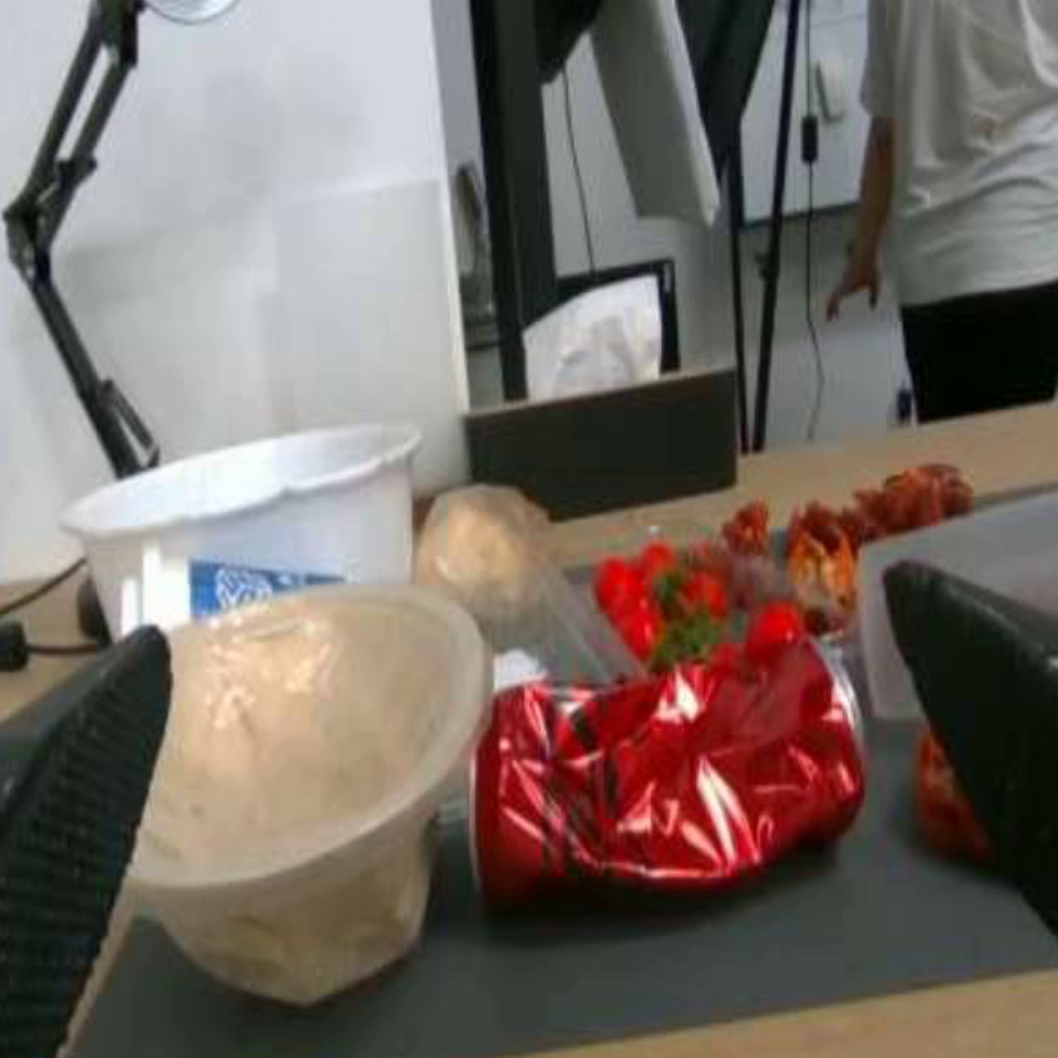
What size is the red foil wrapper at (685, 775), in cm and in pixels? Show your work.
Actual span ≈ 12.8 cm
Opposite edges: (471, 816), (859, 742)
Span in pixels = √((859 - 471)² + (816 - 742)²) = 395 px
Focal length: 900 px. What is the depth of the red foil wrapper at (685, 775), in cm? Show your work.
Distance from the camera = focal length × actual span / span in pixels = 900 × 12.8 / 395 = 29.2 cm
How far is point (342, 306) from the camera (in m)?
0.798
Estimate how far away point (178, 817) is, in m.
0.322
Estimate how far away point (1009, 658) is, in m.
0.099
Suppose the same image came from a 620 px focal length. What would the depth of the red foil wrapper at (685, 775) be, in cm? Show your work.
Distance from the camera = focal length × actual span / span in pixels = 620 × 12.8 / 395 = 20.1 cm
